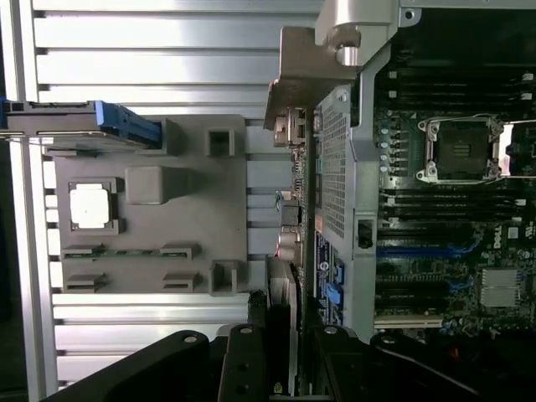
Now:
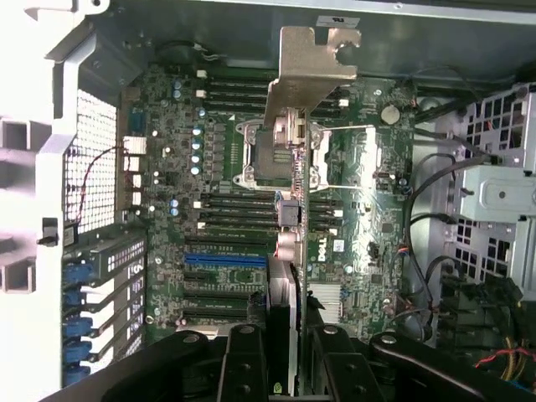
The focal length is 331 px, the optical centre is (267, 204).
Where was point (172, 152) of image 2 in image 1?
hidden
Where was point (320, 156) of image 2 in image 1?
[501, 148]
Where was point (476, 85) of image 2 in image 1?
out of view
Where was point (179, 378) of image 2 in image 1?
on the gripper
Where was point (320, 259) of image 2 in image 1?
[495, 246]
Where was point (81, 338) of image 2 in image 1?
hidden
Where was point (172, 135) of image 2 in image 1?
hidden
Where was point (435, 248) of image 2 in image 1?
out of view
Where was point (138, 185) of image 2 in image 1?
hidden
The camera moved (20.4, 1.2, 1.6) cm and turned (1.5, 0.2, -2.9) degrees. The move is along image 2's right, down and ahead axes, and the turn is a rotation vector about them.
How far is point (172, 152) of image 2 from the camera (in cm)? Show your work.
Match in image 1: hidden, so can't triangulate
Depth by eye ~ 34.9 cm
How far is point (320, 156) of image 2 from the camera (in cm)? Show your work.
Match in image 1: (501, 148)
Lens distortion: small
Corrected for the turn = (501, 148) rotated by (-1.5, -0.2, 2.9) degrees = (501, 169)
Shift in x = 501 - 320 = 181 px
Pixels from centre = 501 - 267 = 234 px
Depth = (focal length * move right - pixels from centre * move ahead) / shift = (331 * 20.4 - 234 * 1.6) / 181 = (6752.4 - 374.4) / 181 = 6378 / 181 = 35.2 cm
